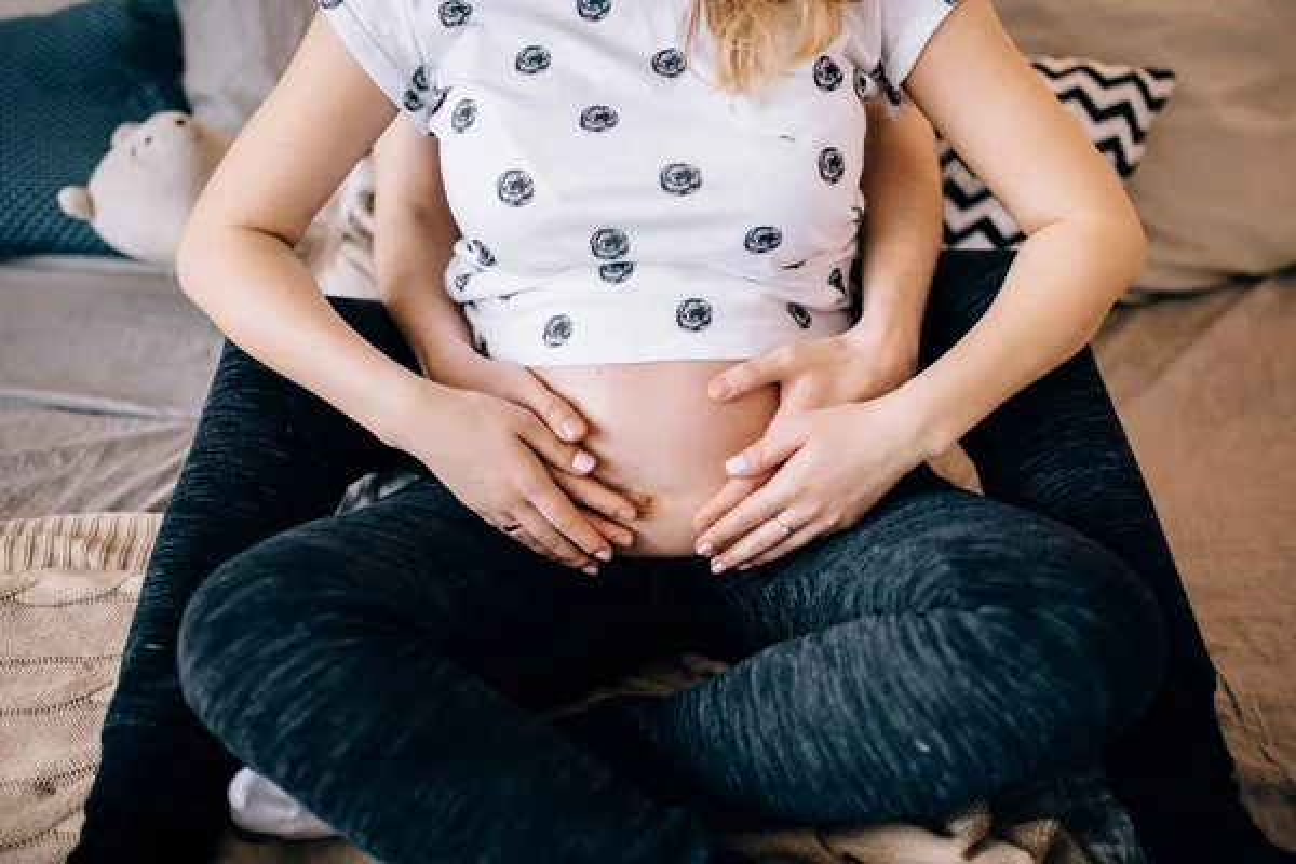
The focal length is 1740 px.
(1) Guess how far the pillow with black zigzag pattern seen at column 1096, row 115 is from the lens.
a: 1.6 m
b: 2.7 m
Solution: a: 1.6 m
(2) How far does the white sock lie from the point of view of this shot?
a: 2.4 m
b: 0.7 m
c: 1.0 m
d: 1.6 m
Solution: c: 1.0 m
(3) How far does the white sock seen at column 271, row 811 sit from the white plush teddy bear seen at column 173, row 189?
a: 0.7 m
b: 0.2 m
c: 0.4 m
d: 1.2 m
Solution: a: 0.7 m
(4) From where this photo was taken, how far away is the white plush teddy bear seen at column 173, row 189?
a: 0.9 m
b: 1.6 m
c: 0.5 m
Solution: b: 1.6 m
